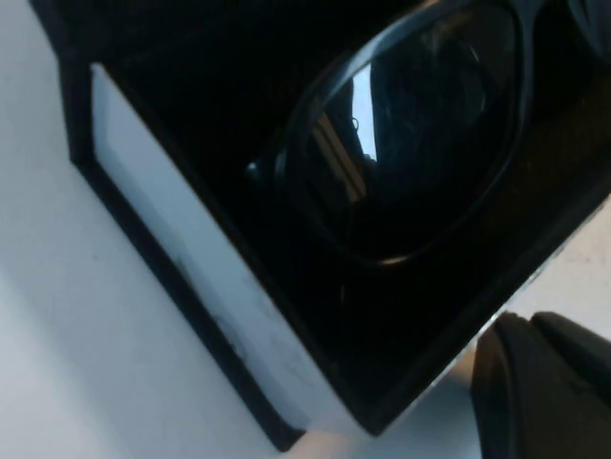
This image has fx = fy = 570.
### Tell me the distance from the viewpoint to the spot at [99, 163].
Approximately 11.2 cm.

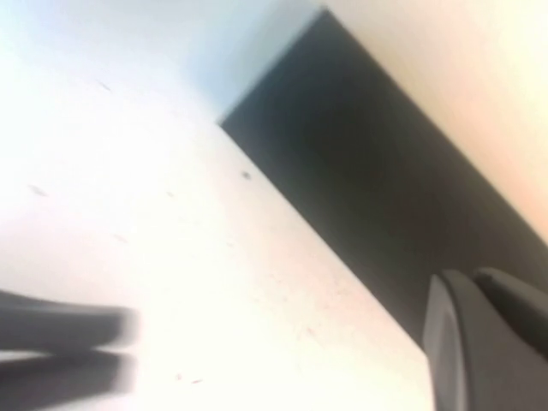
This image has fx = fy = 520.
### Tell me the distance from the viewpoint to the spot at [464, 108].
Approximately 24.6 cm.

